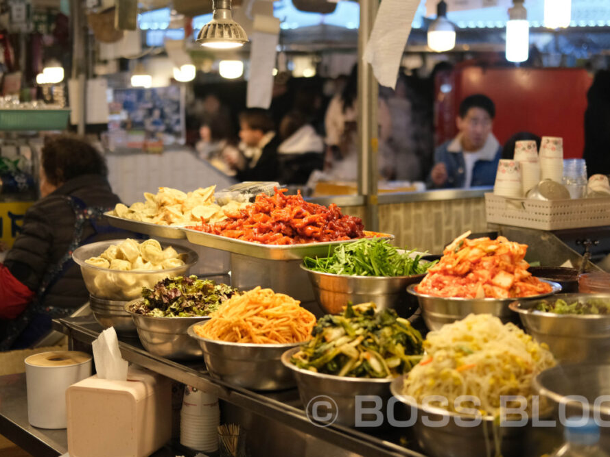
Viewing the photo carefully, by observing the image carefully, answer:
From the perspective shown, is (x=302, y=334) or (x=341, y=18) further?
(x=341, y=18)

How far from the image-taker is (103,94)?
5.15 m

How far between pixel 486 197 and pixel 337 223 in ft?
3.88

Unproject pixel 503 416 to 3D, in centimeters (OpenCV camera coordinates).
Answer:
(40, 38, 144)

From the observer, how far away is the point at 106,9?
5.22 m

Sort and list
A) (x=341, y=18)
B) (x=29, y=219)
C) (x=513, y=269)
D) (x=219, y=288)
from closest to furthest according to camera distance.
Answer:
1. (x=513, y=269)
2. (x=219, y=288)
3. (x=29, y=219)
4. (x=341, y=18)

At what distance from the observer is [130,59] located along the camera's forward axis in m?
5.51

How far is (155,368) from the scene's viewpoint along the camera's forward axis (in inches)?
95.2

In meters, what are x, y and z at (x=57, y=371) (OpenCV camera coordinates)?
(-0.94, 0.55, 2.71)

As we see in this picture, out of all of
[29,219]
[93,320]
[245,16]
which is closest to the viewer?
[93,320]

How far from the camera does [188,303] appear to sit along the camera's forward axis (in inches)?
95.8

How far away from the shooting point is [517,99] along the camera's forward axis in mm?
7338

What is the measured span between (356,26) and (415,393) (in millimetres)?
4347

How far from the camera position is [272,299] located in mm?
2177

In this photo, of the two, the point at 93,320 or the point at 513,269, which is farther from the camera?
the point at 93,320

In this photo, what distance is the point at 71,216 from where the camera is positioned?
4.04 metres

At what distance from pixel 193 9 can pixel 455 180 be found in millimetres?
3268

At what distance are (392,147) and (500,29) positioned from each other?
6.81 ft

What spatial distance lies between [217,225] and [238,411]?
72cm

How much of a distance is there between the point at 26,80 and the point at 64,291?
1624 mm

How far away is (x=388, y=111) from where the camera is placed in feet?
25.7

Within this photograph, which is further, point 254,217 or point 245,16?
point 245,16

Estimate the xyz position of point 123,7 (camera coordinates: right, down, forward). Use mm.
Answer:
(-1346, -1642, 5280)
